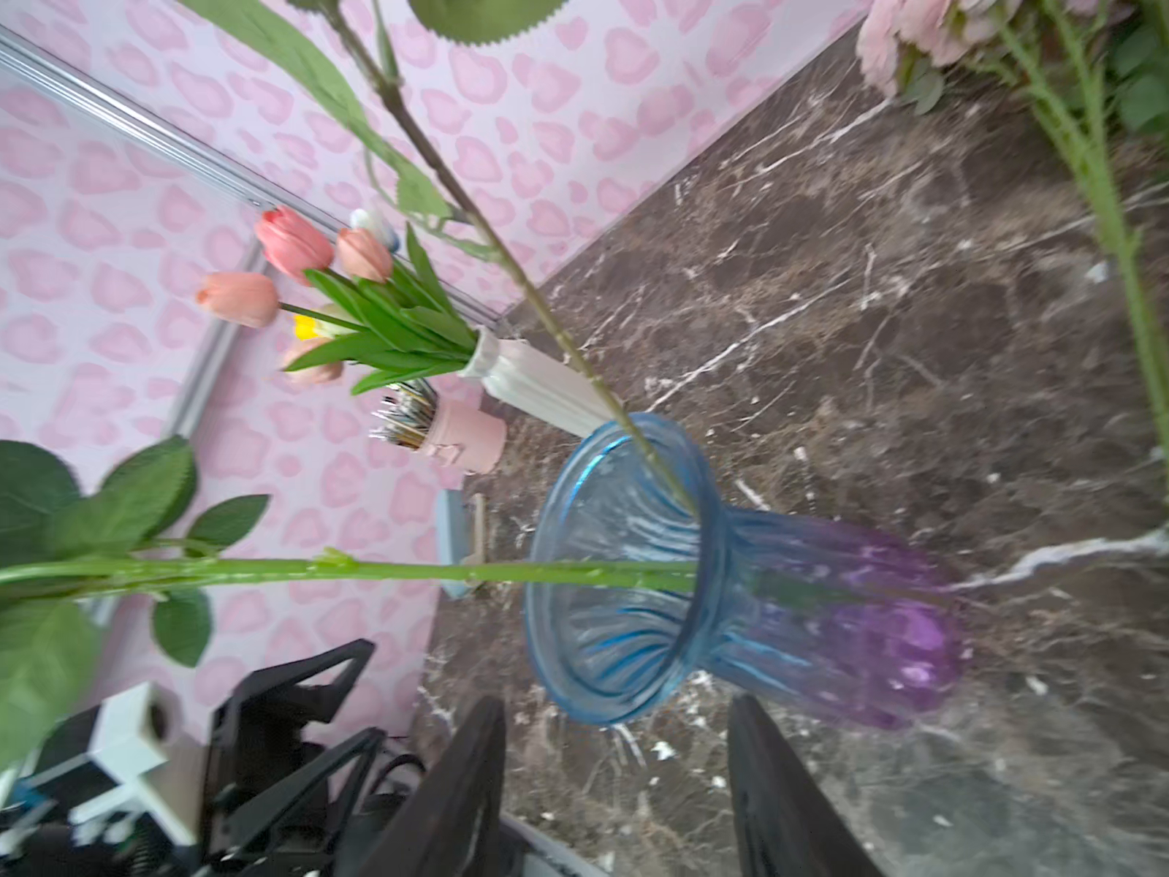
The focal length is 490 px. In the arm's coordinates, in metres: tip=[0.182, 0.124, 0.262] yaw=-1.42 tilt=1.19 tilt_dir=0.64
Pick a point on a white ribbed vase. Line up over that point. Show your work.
White ribbed vase: at (525, 378)
Going straight down, the gripper lands at: (1015, 726)
Offset right in the image ≈ -0.282 m
Offset up in the image ≈ 0.282 m
Image right, in the arm's axes = (cos(yaw), sin(yaw)) = (cos(-1.42), sin(-1.42)) = (0.150, -0.989)
Image up, in the arm's axes = (-sin(yaw), cos(yaw)) = (0.989, 0.150)
Move = offset right × image right + offset up × image up = -0.282 × (0.150, -0.989) + 0.282 × (0.989, 0.150) = (0.237, 0.321) m
Target = tip + move = (0.182, 0.124) + (0.237, 0.321) = (0.419, 0.445) m
Length of the move = √(0.237² + 0.321²) = 0.399 m
Lined up before the move (within 0.02 m)? 0.399 ≥ 0.02, so no
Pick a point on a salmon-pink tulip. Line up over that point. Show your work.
Salmon-pink tulip: at (238, 297)
Going straight down, the gripper lands at: (1015, 726)
Offset right in the image ≈ -0.261 m
Offset up in the image ≈ 0.228 m
Image right, in the arm's axes = (cos(yaw), sin(yaw)) = (cos(-1.42), sin(-1.42)) = (0.150, -0.989)
Image up, in the arm's axes = (-sin(yaw), cos(yaw)) = (0.989, 0.150)
Move = offset right × image right + offset up × image up = -0.261 × (0.150, -0.989) + 0.228 × (0.989, 0.150) = (0.186, 0.292) m
Target = tip + move = (0.182, 0.124) + (0.186, 0.292) = (0.368, 0.416) m
Length of the move = √(0.186² + 0.292²) = 0.346 m
Lined up before the move (within 0.02 m)? 0.346 ≥ 0.02, so no
